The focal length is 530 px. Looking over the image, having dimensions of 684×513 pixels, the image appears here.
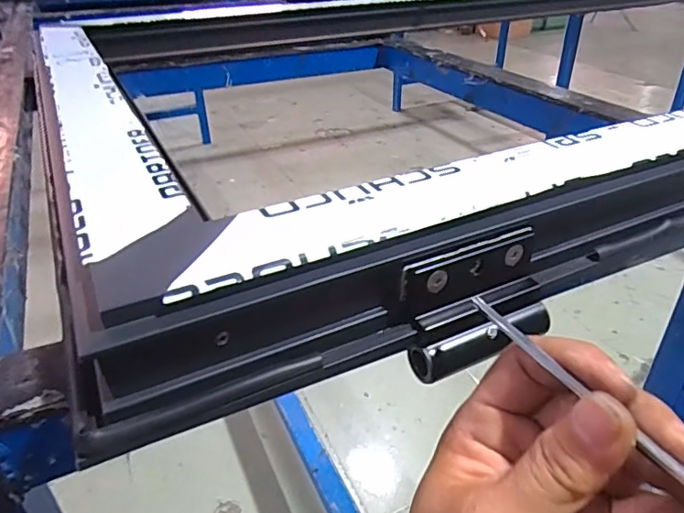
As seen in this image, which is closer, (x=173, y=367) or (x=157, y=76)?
(x=173, y=367)

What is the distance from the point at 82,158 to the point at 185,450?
0.863 m

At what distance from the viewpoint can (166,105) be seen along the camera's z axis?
8.000ft

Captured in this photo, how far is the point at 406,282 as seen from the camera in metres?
0.247

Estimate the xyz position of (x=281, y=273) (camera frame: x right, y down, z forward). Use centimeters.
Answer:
(-2.4, 0.7, 21.6)

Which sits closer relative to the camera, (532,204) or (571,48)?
(532,204)

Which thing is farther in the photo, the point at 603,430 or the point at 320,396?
the point at 320,396

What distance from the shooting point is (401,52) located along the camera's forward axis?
859 mm

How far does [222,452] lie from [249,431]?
2.68 inches

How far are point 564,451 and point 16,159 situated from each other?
471 mm

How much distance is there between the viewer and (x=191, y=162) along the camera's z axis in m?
2.580

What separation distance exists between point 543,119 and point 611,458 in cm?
51.5

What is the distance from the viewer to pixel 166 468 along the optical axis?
1.115 meters

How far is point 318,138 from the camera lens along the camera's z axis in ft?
8.780

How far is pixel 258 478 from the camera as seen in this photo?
42.30 inches

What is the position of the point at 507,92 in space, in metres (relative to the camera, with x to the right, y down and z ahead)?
(0.208, -0.205, 0.657)

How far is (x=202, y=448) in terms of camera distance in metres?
1.143

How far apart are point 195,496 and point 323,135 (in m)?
2.008

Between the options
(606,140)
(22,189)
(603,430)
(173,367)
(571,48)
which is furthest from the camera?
(571,48)

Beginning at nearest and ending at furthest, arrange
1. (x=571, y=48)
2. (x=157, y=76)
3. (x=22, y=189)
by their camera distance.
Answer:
(x=22, y=189)
(x=157, y=76)
(x=571, y=48)

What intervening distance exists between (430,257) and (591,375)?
0.089 meters

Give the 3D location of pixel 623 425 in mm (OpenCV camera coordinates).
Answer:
(88, 53, 162)

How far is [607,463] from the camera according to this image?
167 millimetres
